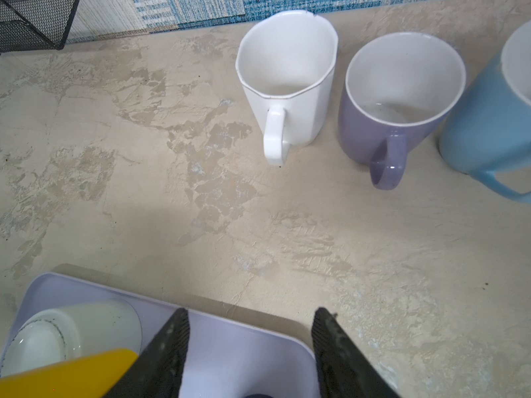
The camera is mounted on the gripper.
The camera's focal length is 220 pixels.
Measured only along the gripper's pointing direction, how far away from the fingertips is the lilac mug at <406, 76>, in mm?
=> The lilac mug at <406, 76> is 186 mm ahead.
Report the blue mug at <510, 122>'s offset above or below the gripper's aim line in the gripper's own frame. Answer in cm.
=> The gripper's vertical error to the blue mug at <510, 122>, expressed in its own frame, is 6.1 cm up.
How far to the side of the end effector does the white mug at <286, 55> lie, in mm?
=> Should be 39 mm right.
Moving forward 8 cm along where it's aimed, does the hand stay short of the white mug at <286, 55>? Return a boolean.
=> true
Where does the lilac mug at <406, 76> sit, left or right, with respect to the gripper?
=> Right!
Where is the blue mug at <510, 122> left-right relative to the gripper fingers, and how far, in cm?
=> 18.1 cm right to line up with the blue mug at <510, 122>.
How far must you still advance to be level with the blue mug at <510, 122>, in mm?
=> That'd be 96 mm.
